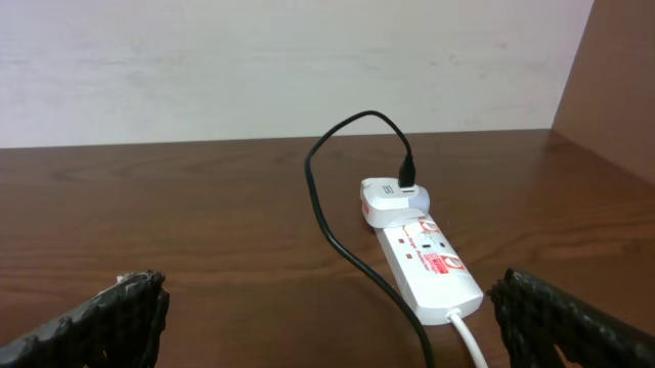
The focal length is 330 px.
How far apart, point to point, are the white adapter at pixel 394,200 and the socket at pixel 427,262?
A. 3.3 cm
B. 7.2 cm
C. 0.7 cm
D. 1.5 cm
B.
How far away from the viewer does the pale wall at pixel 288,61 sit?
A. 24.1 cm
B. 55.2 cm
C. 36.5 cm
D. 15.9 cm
B.
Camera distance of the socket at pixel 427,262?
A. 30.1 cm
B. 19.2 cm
A.
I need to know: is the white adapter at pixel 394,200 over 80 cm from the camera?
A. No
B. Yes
A.
